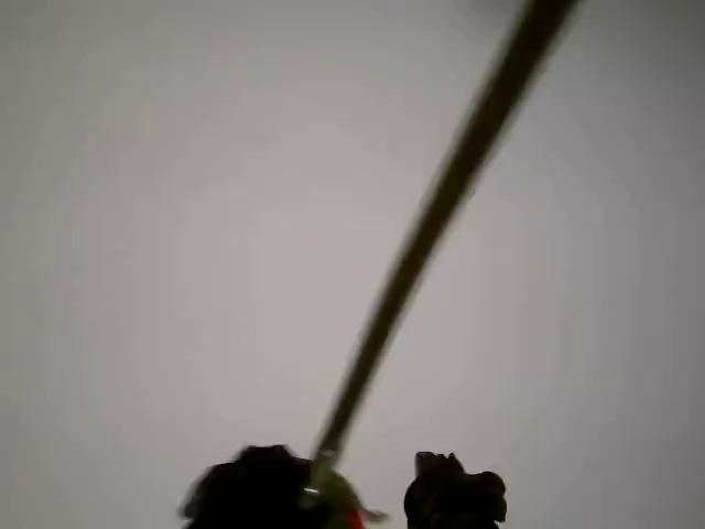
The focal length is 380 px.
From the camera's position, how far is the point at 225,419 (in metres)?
0.277
